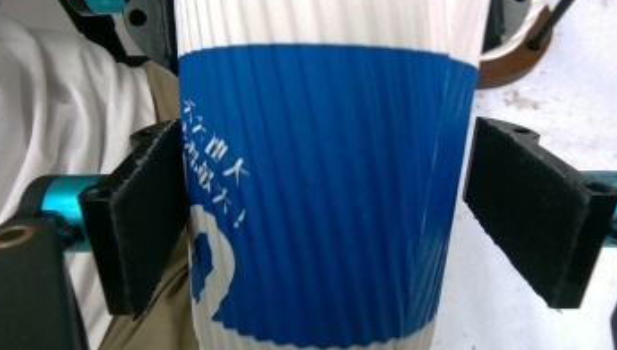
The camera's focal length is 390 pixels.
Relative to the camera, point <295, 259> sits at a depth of 0.073 metres.
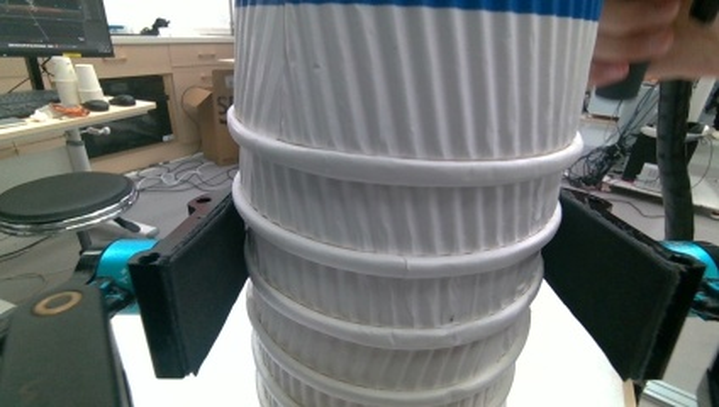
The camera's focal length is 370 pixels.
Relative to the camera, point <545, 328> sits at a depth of 0.446 metres.
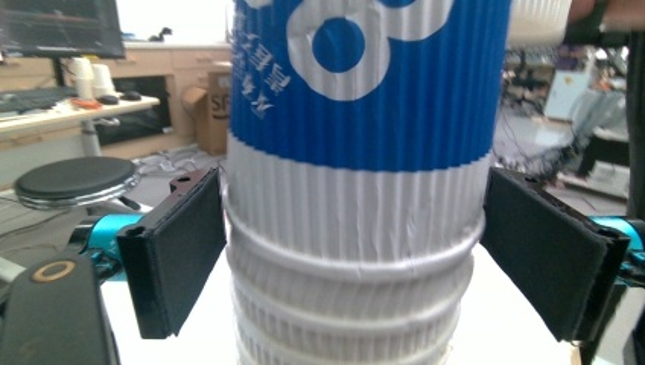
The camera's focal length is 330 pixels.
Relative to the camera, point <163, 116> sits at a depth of 2.695 metres.
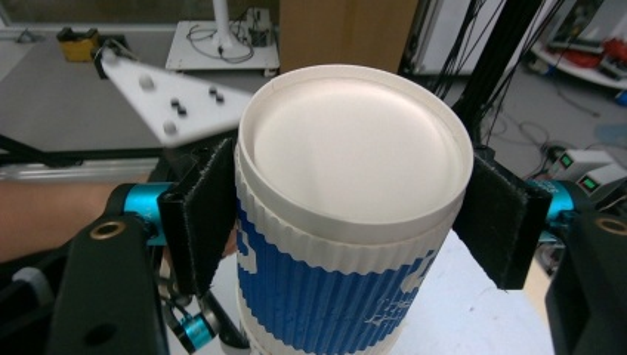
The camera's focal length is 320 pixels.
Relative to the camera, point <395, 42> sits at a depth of 1.912 metres.
